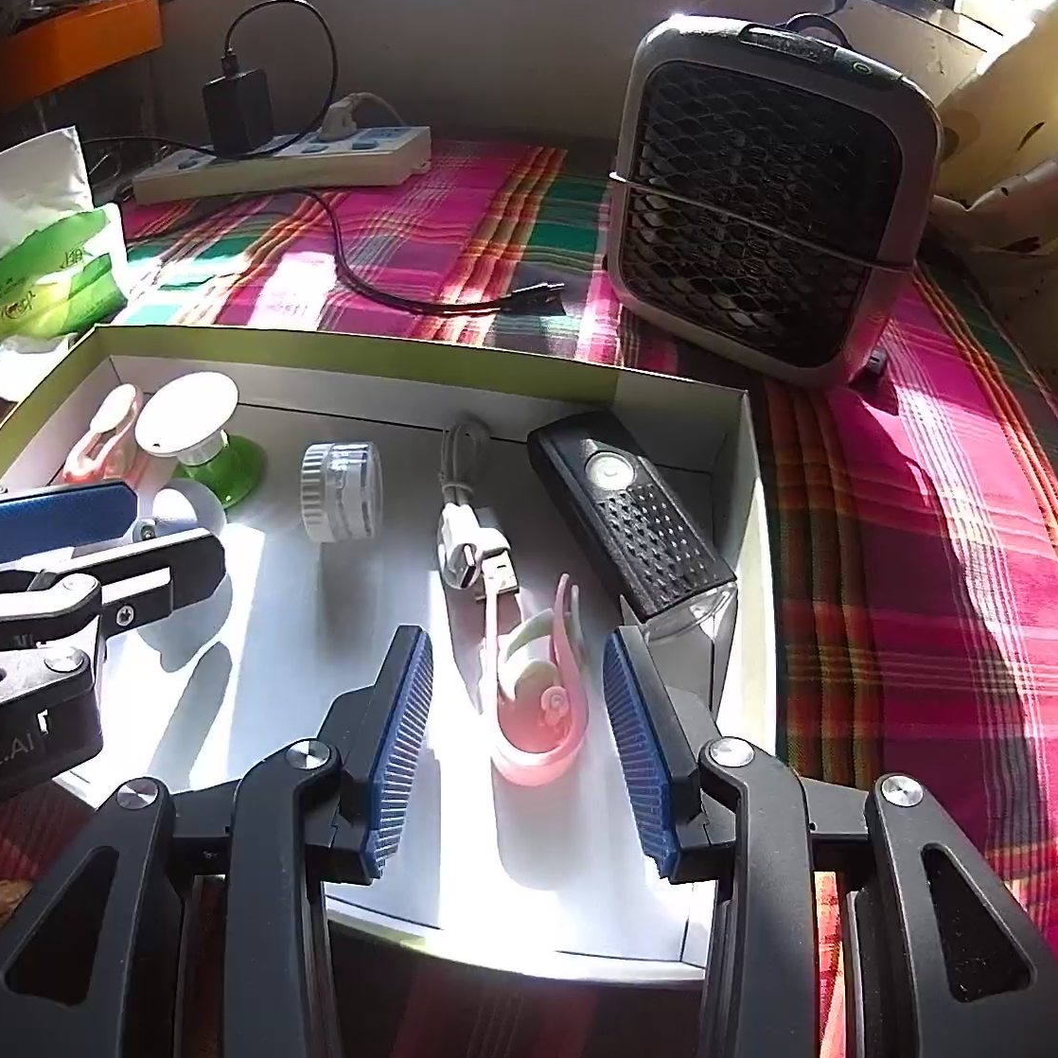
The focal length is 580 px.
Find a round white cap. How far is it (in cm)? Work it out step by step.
Location: (340, 492)
Endpoints: (342, 443), (342, 542)
Apparent span = 542 - 443 = 99 px
True span: about 2.6 cm
Depth = focal length * true span / apparent span = 580 * 2.6 / 99 = 15.2 cm
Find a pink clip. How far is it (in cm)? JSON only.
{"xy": [541, 696], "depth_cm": 12.0}
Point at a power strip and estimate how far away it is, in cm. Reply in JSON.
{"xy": [281, 161], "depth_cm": 34.5}
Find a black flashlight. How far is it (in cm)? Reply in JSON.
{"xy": [636, 516], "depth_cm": 14.1}
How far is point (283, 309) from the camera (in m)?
0.24
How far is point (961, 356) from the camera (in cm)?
24.9
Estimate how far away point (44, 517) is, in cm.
12.6
